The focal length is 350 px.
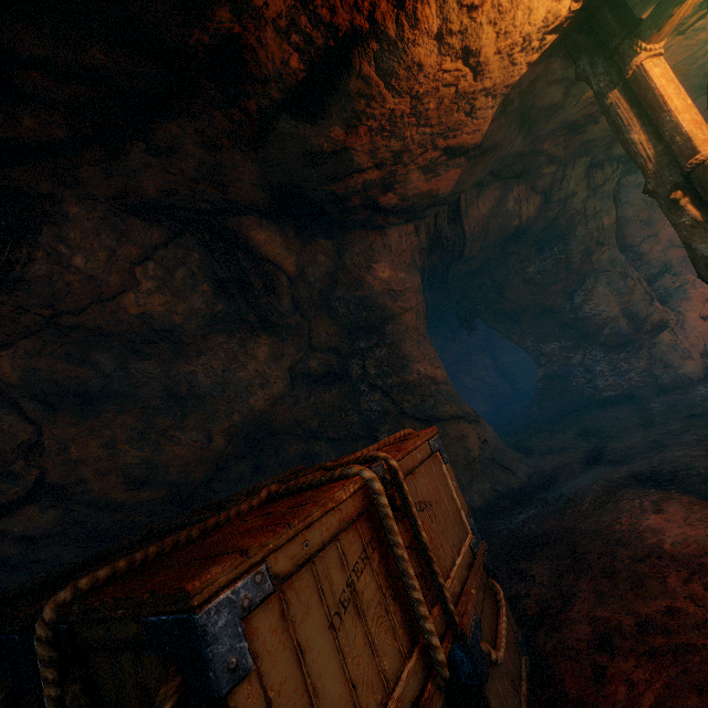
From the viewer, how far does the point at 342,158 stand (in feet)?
13.4

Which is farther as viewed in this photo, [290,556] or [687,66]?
[687,66]

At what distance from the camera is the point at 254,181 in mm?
4395

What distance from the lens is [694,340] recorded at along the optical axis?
28.0 feet

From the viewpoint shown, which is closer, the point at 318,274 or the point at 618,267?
the point at 318,274

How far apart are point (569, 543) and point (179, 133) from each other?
5.73 meters

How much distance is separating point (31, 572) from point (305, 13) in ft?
19.4

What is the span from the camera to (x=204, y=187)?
13.9 ft

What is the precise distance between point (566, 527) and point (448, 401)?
2.56 m

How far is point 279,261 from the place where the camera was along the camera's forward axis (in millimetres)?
5496

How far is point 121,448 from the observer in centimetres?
419

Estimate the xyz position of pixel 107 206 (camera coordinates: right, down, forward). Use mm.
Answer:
(-2795, -1677, 4020)

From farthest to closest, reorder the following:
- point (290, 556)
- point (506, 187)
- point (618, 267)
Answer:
point (618, 267)
point (506, 187)
point (290, 556)

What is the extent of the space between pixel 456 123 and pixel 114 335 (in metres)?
5.01

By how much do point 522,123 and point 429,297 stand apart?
6838mm

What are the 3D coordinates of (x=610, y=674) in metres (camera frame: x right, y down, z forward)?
(1.56, 1.95, 2.15)

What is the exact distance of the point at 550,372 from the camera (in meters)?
10.9

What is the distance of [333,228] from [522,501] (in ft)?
17.4

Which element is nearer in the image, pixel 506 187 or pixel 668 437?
pixel 668 437

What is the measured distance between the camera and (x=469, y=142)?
4621mm

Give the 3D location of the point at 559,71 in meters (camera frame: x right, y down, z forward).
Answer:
(2.40, -3.30, 4.13)

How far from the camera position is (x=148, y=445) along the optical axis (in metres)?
4.39

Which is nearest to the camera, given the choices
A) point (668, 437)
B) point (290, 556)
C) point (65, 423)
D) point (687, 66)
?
point (290, 556)
